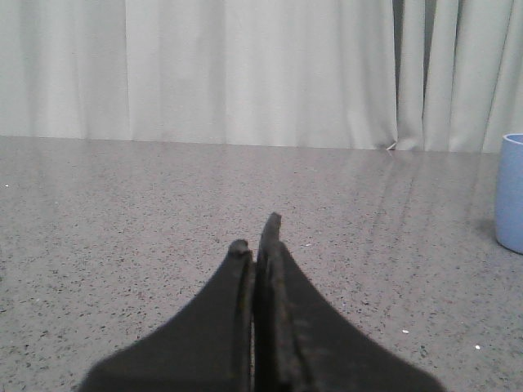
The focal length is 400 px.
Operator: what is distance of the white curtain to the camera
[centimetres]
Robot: 76.1 centimeters
